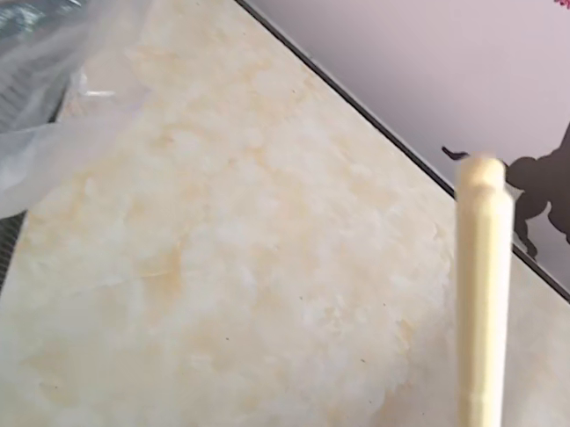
estimated depth of the surface at column 411, row 149	0.804 m
depth reading for the surface at column 310, row 57	0.841 m
range the surface at column 369, row 134 to the surface at column 74, row 133	0.470 m
the surface at column 369, row 134 observed depth	0.710 m
the surface at column 537, row 3 to the surface at column 261, row 281 straight line	0.419 m
the surface at column 194, row 350 camera distance	0.463 m
